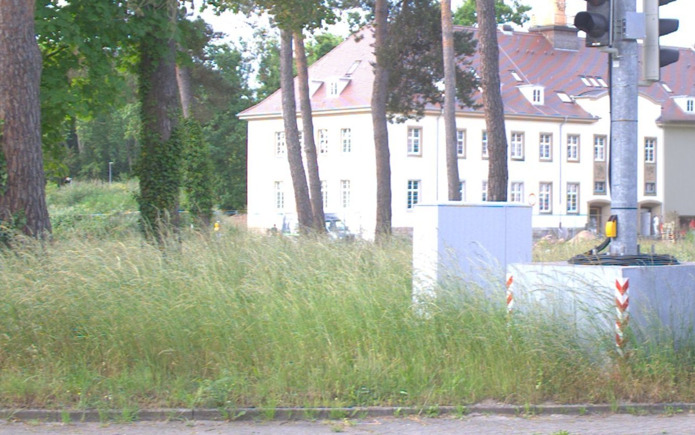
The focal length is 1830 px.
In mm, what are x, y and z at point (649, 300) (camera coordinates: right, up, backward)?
(2396, -652, -14479)

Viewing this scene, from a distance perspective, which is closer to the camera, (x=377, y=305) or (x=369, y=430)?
(x=369, y=430)

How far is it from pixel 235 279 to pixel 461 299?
1976 mm

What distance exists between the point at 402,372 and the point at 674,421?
2.13 m

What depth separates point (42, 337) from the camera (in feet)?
47.1

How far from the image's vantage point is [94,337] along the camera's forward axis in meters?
14.3

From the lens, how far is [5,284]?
15.3 metres

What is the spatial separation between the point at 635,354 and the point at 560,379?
647mm

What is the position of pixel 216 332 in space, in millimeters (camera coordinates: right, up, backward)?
(-1042, -905, -14537)

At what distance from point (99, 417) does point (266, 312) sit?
2.39 metres

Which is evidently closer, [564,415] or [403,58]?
[564,415]

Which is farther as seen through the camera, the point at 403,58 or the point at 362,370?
the point at 403,58

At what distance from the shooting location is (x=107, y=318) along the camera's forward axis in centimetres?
1430

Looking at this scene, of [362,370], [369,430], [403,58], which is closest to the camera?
[369,430]

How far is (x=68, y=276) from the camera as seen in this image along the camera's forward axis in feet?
49.3

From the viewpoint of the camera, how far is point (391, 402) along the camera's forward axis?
1391 centimetres

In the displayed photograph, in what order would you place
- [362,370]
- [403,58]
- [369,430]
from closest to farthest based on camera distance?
[369,430]
[362,370]
[403,58]

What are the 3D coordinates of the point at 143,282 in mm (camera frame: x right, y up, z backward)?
(-1629, -520, -14664)

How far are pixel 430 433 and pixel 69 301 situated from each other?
316 centimetres

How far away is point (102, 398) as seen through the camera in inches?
541

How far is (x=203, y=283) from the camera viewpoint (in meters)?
14.6

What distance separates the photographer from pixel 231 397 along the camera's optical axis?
1362 cm

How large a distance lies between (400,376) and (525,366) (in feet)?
3.26
